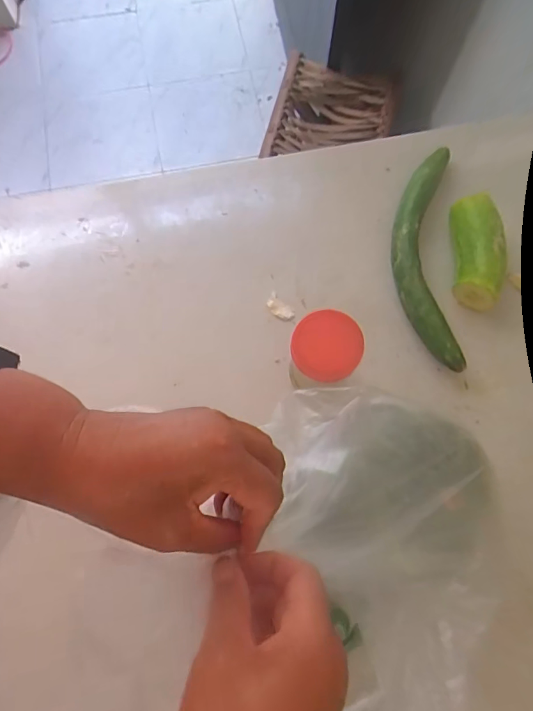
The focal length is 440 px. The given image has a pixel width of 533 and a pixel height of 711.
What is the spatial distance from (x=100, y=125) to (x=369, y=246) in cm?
102.2

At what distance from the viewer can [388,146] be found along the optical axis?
58.8cm

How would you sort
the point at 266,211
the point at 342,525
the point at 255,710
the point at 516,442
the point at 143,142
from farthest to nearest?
the point at 143,142, the point at 266,211, the point at 516,442, the point at 342,525, the point at 255,710

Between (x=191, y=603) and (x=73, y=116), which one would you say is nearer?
(x=191, y=603)

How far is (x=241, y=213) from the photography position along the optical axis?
0.556 meters

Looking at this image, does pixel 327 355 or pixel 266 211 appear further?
pixel 266 211

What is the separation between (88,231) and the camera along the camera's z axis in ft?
1.774

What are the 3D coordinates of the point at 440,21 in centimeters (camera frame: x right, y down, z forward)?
(36.9, -71.1, 93.8)

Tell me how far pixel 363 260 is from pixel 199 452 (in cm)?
40.5

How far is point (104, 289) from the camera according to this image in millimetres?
526

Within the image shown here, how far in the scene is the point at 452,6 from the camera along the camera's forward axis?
91.7cm

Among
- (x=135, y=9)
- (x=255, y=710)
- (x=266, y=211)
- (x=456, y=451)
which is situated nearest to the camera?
(x=255, y=710)

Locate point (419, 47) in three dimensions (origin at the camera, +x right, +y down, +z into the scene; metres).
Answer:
(0.338, -0.679, 0.972)

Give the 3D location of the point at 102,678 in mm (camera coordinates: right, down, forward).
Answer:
(-84, 165, 225)

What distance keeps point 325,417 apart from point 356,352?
63mm

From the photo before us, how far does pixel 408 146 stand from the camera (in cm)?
58.6

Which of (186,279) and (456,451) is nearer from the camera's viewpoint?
(456,451)

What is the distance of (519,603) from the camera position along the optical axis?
42.5 centimetres

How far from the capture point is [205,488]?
0.707 ft

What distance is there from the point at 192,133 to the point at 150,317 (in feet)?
3.396

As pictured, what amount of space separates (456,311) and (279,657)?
433 millimetres

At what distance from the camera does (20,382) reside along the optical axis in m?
0.220

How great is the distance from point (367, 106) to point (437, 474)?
2.856 ft
